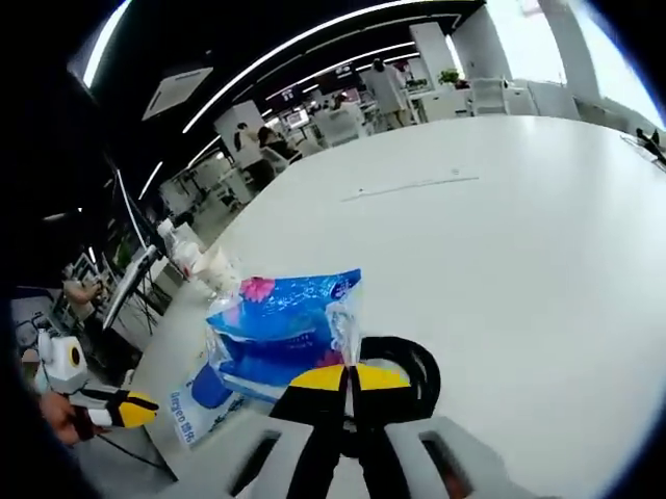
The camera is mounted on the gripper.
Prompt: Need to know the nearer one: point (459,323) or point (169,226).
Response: point (459,323)

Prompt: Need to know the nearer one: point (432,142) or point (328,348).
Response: point (328,348)

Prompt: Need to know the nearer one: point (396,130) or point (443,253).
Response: point (443,253)

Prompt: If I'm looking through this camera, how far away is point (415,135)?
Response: 64.5 cm

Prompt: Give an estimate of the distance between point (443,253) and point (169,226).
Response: 43.3 cm

